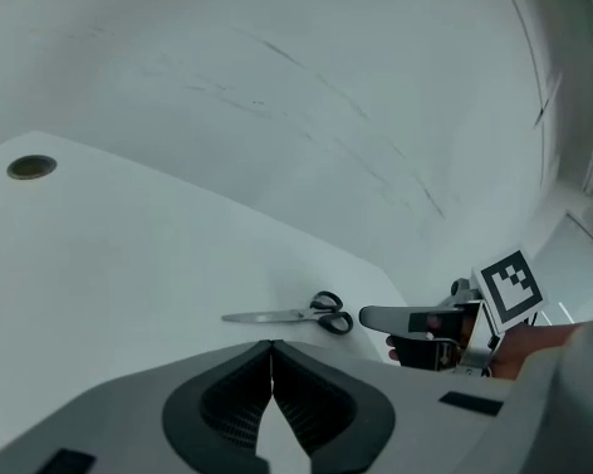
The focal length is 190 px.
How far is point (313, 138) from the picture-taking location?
0.485 m

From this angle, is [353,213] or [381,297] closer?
[381,297]

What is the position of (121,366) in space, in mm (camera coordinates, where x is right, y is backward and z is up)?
(-105, -72, -80)

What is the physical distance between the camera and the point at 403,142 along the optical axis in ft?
1.816

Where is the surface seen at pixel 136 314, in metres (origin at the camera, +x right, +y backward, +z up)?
(-0.114, -0.102, -0.056)

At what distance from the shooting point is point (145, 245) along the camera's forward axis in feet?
0.485

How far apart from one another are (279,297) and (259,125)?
0.415 meters

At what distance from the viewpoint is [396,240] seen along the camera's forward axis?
82.2cm

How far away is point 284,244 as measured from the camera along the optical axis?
0.318 metres

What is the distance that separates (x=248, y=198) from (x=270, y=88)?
0.953ft

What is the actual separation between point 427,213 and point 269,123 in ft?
2.448

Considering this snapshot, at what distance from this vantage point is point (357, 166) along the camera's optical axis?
56.6 cm

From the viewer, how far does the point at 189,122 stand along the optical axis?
0.372m

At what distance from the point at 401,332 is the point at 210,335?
7.27 inches

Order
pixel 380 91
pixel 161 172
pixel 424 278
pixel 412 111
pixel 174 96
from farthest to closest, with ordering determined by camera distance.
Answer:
pixel 424 278 → pixel 412 111 → pixel 380 91 → pixel 174 96 → pixel 161 172

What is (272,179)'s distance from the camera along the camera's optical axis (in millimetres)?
518

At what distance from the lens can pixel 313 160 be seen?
1.707 feet

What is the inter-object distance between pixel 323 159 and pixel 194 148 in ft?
1.141

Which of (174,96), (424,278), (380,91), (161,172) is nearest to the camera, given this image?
(161,172)

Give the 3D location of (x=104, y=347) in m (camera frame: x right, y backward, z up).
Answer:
(-0.118, -0.072, -0.070)

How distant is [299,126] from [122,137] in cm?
45.2

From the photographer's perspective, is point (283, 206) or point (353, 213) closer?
point (283, 206)
